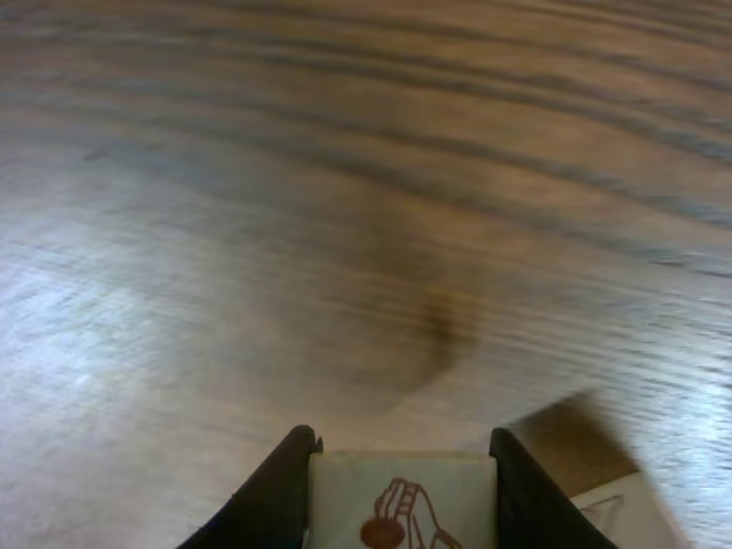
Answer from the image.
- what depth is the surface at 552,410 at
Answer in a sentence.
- The depth of the surface at 552,410 is 0.111 meters.
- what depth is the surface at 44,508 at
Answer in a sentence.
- The depth of the surface at 44,508 is 0.159 meters.
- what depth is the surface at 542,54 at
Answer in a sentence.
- The depth of the surface at 542,54 is 0.086 meters.
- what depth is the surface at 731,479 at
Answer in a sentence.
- The depth of the surface at 731,479 is 0.108 meters.
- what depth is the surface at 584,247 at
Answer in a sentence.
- The depth of the surface at 584,247 is 0.096 meters.
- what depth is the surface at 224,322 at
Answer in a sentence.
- The depth of the surface at 224,322 is 0.120 meters.
